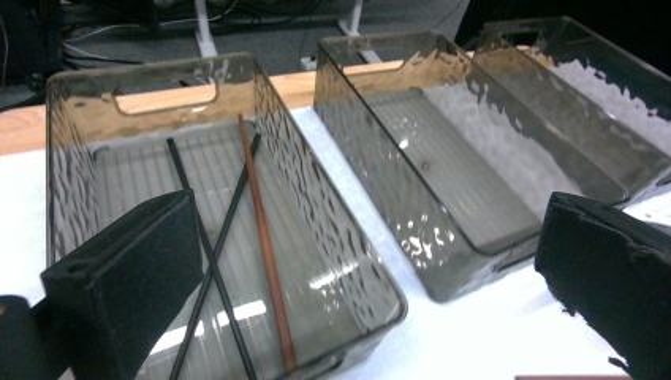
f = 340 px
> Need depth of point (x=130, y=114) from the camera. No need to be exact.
30 cm
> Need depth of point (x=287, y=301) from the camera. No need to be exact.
24 cm
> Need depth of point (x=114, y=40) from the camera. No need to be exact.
153 cm
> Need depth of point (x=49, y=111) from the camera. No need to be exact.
23 cm
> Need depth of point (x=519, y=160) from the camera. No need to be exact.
34 cm
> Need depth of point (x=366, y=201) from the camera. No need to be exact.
31 cm
